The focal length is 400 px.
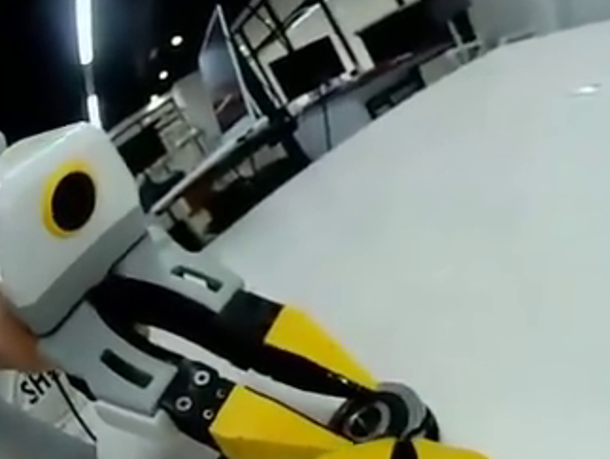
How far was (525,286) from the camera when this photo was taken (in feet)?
0.56

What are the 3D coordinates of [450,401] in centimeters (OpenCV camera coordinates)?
(5.6, 7.0, 14.1)

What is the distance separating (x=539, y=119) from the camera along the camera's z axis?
13.32 inches

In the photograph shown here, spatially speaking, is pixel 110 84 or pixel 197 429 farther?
pixel 110 84

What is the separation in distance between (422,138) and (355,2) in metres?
3.77

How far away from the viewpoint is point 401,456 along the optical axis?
3.60 inches

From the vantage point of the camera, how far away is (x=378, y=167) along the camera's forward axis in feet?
1.56

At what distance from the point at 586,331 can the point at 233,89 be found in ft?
2.38

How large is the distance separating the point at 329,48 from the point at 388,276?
2.77m

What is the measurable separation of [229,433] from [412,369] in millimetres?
91

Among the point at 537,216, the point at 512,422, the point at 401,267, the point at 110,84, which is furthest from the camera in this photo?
the point at 110,84

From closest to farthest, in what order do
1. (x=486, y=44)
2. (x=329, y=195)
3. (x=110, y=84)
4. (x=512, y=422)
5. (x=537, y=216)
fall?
(x=512, y=422), (x=537, y=216), (x=329, y=195), (x=486, y=44), (x=110, y=84)

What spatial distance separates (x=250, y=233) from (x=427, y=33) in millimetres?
2767

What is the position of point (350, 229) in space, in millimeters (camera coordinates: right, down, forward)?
(40, 0, 355)

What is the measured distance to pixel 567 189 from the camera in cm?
21.3

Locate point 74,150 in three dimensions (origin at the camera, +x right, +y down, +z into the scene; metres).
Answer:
(-0.089, -0.029, 0.131)

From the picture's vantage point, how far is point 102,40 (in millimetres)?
3221

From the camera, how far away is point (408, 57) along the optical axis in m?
2.10

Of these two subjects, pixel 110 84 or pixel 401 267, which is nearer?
pixel 401 267

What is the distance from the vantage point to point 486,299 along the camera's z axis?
0.586 ft

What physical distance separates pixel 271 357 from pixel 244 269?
0.920 ft

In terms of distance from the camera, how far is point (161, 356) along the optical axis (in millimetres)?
143

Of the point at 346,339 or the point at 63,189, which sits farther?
the point at 346,339
